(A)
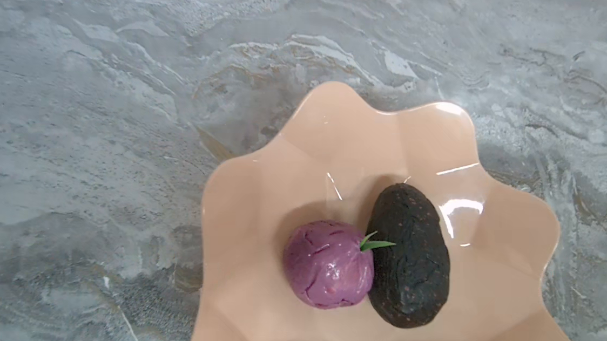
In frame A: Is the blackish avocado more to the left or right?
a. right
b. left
a
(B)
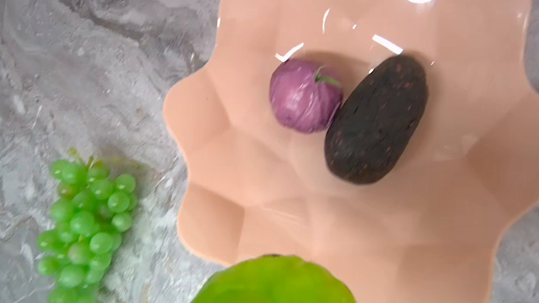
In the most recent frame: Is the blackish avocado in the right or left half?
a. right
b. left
a
